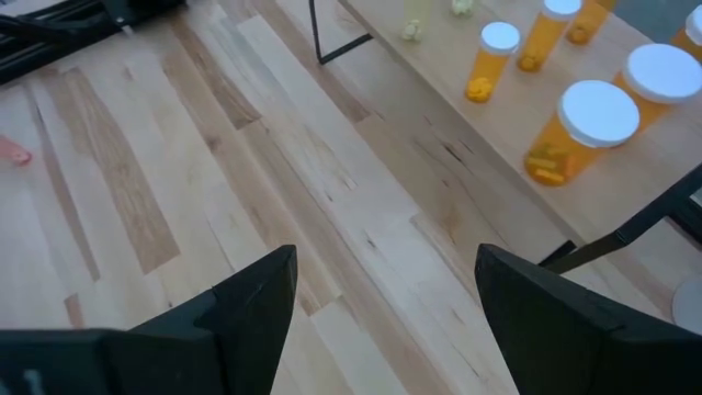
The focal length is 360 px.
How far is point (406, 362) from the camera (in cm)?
35.6
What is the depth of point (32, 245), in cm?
42.4
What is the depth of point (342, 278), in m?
0.394
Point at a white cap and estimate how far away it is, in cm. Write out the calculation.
Location: (598, 111)
Edges: (562, 96), (633, 132)
Span in the image = sqrt((633 - 562)^2 + (132 - 96)^2) = 80 px
Actual span ≈ 4.5 cm
Distance = focal length * actual span / span in the image = 360 * 4.5 / 80 = 20.2 cm
